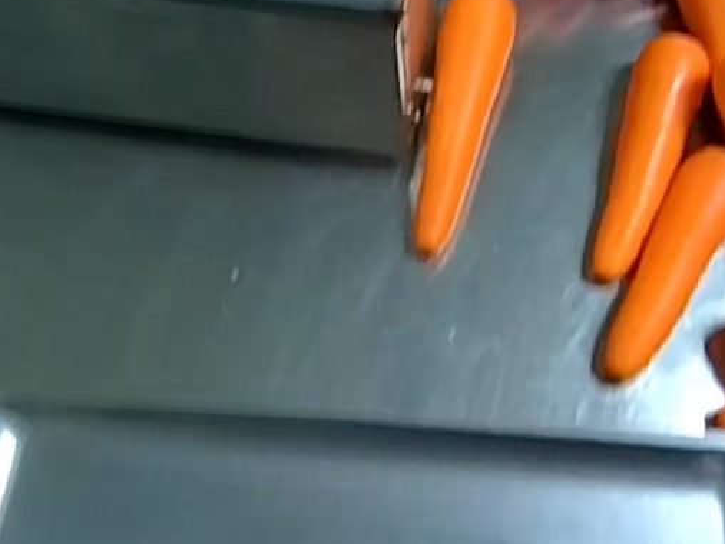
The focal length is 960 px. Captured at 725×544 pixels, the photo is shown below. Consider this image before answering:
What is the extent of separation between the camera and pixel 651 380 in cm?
53.4

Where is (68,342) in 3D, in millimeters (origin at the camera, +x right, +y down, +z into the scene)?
(-167, 37, 578)

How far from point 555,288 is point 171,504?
9.72 inches

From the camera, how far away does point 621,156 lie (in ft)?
1.825

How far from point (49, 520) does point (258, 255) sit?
207mm

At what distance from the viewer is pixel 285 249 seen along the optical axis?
585 millimetres

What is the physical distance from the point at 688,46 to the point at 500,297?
191 mm

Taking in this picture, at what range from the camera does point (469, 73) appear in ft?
1.889

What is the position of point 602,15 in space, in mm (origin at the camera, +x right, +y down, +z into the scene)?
(170, -181, 646)

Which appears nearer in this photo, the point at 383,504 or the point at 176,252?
the point at 383,504

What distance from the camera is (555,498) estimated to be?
1.338ft

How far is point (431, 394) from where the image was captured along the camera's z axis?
54.0cm

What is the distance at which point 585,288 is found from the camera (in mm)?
550

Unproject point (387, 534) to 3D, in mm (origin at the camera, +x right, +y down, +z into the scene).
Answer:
(12, 104, 409)

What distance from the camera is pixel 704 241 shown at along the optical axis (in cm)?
52.6

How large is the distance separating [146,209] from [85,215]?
0.039 meters

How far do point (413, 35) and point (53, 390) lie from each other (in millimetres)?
288

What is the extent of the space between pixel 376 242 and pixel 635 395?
0.565 feet

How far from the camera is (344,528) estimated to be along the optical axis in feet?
1.351
